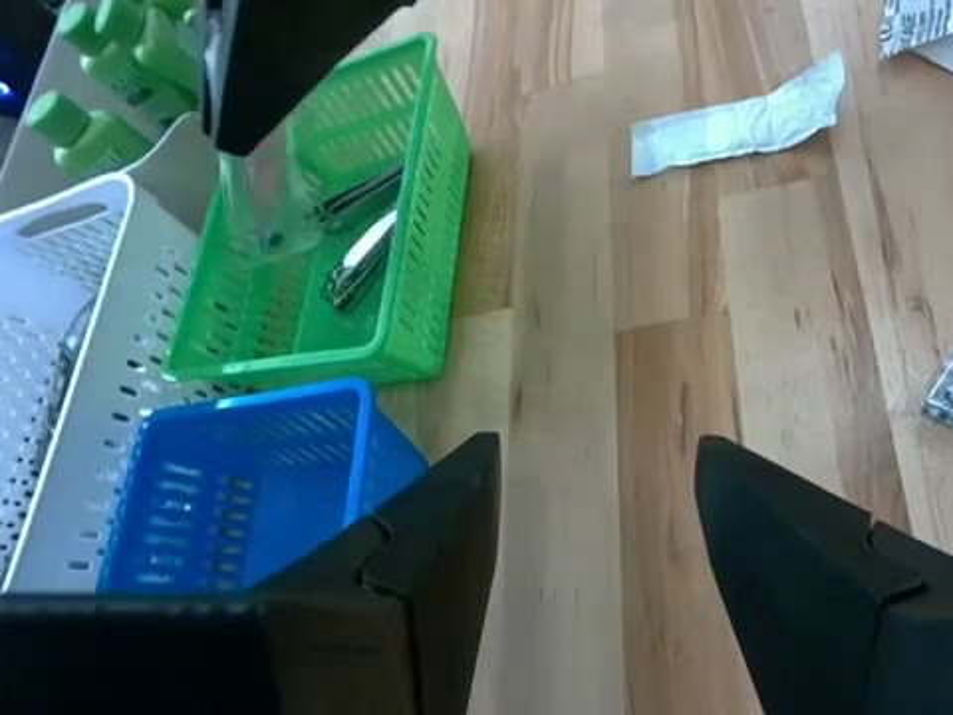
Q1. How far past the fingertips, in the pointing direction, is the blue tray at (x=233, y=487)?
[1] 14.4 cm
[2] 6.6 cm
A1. 1

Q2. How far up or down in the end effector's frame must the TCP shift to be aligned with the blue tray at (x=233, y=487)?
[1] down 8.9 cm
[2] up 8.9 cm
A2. 1

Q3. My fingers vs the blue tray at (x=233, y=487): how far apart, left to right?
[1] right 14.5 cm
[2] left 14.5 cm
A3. 2

